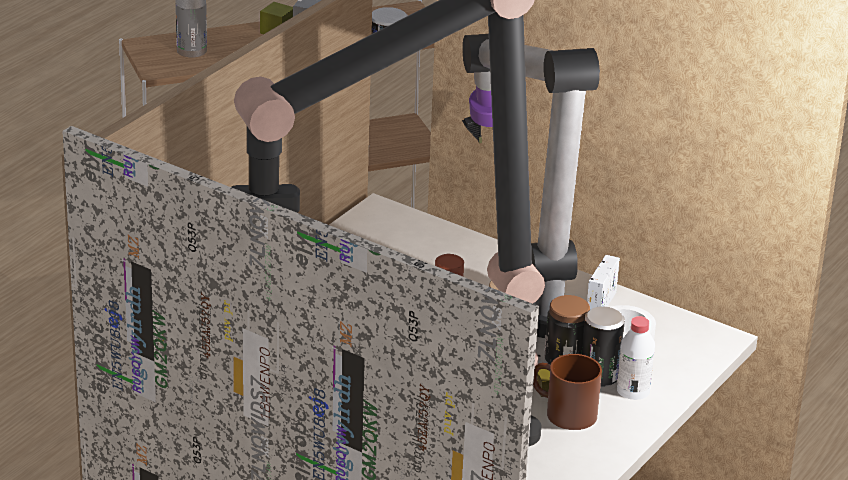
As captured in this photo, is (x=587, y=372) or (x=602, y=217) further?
(x=602, y=217)

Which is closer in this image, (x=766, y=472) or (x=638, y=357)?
(x=638, y=357)

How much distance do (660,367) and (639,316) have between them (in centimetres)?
15.6

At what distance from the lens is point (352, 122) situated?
13.536 feet

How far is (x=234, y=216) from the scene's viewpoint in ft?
10.672

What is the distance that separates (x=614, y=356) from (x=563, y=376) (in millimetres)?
99

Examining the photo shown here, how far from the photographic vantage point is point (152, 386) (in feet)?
11.568

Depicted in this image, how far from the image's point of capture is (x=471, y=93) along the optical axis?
4087mm

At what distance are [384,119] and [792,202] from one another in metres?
1.384

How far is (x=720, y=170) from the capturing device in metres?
4.027

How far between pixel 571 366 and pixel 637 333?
0.393 ft

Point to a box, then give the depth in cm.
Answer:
(603,282), 386.1 cm

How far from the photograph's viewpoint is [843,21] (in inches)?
147.80

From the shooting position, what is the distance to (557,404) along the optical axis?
360.7 centimetres

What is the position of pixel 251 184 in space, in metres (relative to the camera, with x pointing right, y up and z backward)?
(-0.258, 0.083, -3.359)

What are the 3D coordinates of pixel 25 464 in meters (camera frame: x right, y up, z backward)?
(-0.877, -0.494, -4.937)

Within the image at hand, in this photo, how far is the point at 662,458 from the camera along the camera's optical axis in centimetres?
440.3

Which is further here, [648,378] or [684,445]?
[684,445]

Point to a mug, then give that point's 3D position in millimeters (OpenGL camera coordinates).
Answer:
(571, 391), at (235, -242, -3581)
